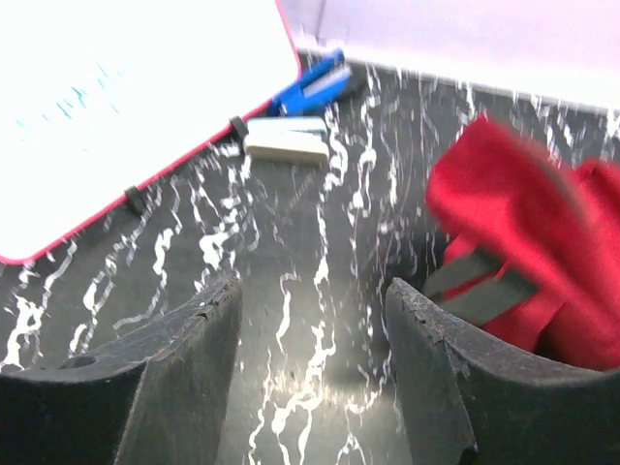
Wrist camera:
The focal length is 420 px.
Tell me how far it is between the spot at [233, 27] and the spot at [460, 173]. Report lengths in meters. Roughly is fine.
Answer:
roughly 0.32 metres
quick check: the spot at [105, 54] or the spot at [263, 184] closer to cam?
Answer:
the spot at [105, 54]
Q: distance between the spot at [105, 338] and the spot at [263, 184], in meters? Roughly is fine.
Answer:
roughly 0.24 metres
